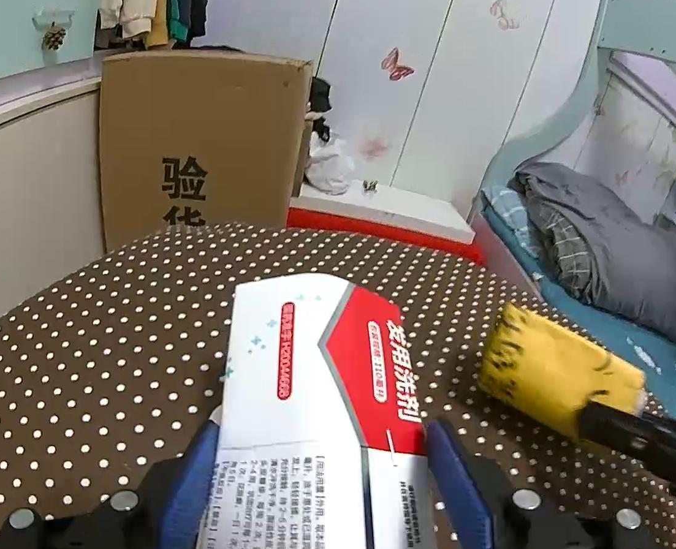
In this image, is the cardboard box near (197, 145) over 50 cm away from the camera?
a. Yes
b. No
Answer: a
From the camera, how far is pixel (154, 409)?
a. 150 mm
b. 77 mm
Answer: a
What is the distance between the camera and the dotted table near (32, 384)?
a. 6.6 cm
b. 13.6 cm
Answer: b
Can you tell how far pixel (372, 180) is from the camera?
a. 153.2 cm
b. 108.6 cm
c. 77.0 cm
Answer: a
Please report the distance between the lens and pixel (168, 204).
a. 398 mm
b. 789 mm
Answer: b
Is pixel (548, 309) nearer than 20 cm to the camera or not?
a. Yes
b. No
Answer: b
